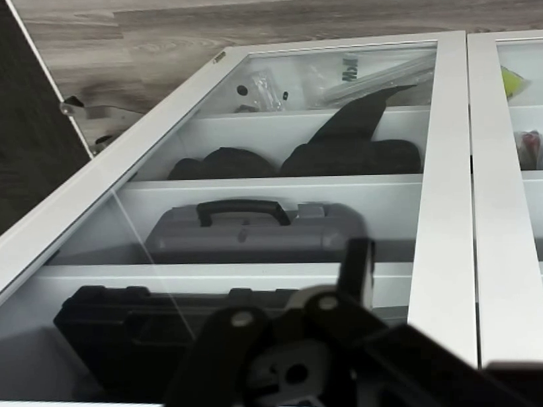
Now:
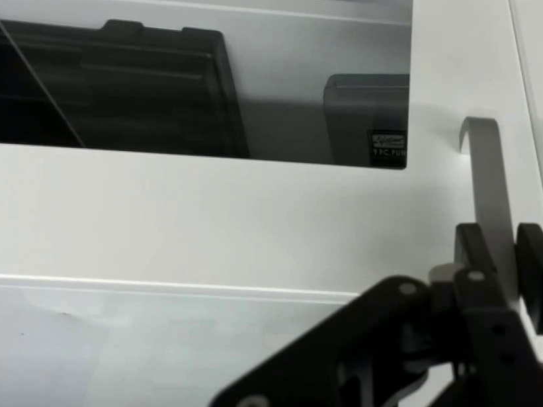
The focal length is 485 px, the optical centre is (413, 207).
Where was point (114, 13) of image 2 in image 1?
[235, 284]
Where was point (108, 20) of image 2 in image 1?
[231, 289]
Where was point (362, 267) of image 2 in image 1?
out of view
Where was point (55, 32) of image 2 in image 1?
[201, 300]
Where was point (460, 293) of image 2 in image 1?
on the gripper
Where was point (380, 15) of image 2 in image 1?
[401, 271]
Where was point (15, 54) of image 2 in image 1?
[177, 317]
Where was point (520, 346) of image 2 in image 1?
on the gripper
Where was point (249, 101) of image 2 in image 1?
hidden
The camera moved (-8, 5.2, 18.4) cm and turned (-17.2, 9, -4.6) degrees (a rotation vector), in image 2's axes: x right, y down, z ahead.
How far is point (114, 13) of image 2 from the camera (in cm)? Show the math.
Same point in image 1: (235, 284)
Lens distortion: small
With the camera's turn undone = (235, 284) rotated by (17.2, -9, 4.6) degrees = (141, 118)
Disparity in y = 118 − 13 = 105 px
Pixels from centre = 118 − 207 = -89 px
Depth = (focal length × move down − pixels from centre × move ahead) ÷ disparity = (485 × 5.2 − (-89) × 18.4) ÷ 105 = (2522 − (-1637.6)) ÷ 105 = 4159.6 ÷ 105 = 39.6 cm
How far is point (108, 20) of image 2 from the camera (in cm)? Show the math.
Same point in image 1: (231, 289)
Lens distortion: small
With the camera's turn undone = (231, 289) rotated by (17.2, -9, 4.6) degrees = (137, 123)
Disparity in y = 123 − 20 = 103 px
Pixels from centre = 123 − 207 = -84 px
Depth = (focal length × move down − pixels from centre × move ahead) ÷ disparity = (485 × 5.2 − (-84) × 18.4) ÷ 103 = (2522 − (-1545.6)) ÷ 103 = 4067.6 ÷ 103 = 39.5 cm
